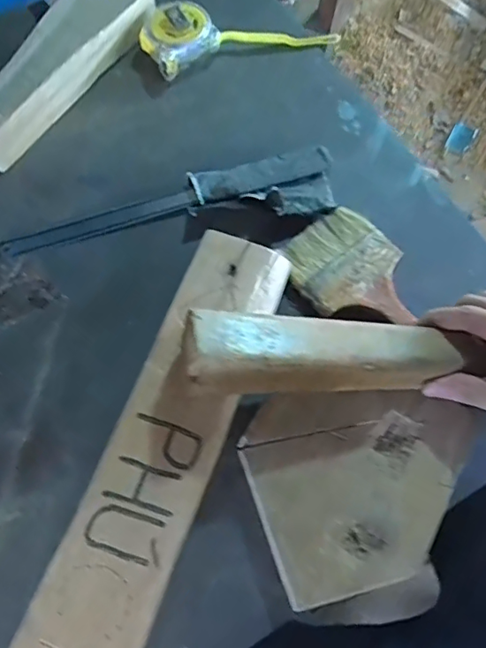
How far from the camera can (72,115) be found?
1.678 ft

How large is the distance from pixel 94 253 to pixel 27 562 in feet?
0.803

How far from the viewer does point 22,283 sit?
1.462 feet

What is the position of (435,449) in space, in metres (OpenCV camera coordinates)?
(0.136, 0.089, 0.376)

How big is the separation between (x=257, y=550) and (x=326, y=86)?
0.438 metres

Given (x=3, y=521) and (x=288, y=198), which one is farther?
(x=288, y=198)

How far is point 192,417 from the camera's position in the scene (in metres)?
0.370

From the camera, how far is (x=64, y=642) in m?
0.318

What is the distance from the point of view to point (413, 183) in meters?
0.489

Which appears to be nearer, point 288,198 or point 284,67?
point 288,198

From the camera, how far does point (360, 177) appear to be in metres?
0.498

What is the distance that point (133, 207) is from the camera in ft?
1.546

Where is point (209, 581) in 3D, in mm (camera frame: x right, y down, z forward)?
(-23, 178, 367)

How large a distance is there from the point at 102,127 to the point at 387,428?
372 millimetres

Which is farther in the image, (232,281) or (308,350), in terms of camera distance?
(232,281)

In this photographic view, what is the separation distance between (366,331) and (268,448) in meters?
0.106

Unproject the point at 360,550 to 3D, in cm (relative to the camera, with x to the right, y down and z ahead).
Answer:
(7.8, 15.0, 35.1)

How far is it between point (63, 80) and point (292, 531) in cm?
44.2

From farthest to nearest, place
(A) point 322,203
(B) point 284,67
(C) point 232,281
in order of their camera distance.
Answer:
(B) point 284,67 > (A) point 322,203 > (C) point 232,281

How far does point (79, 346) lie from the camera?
0.423m

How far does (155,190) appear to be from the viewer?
18.66 inches

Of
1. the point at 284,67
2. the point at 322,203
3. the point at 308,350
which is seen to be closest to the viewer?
the point at 308,350

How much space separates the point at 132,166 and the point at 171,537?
32.0 centimetres
